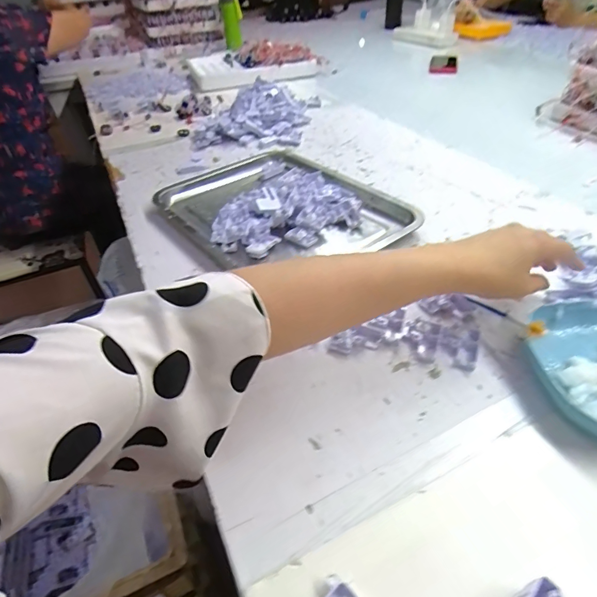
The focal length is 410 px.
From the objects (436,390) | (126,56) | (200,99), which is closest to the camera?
(436,390)

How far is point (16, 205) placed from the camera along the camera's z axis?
1.079 meters

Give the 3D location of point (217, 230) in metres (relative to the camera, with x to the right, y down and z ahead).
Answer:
(-0.110, -0.093, 0.560)

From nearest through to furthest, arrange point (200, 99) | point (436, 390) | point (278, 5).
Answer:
point (436, 390) → point (200, 99) → point (278, 5)

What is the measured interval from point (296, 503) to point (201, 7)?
1788 mm

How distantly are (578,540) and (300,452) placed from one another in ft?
0.636

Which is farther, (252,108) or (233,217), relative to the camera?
(252,108)

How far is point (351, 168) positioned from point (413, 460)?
1.725 ft

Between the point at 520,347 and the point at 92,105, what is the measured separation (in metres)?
1.168

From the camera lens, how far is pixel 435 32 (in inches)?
55.40

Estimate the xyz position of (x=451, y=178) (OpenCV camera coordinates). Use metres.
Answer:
(0.248, -0.195, 0.666)

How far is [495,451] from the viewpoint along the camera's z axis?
1.037 ft

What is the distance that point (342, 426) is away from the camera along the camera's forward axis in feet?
1.121

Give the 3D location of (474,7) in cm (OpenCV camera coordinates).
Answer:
(66.7, -110.0, 155.1)

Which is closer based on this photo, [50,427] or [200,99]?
[50,427]

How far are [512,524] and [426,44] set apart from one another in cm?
154.3

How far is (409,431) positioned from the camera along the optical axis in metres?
0.335

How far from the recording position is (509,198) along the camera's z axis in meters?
0.604

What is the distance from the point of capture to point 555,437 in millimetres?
322

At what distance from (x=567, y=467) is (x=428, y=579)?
0.137 m

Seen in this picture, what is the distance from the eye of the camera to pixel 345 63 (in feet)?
4.032

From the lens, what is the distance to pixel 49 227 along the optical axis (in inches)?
44.13
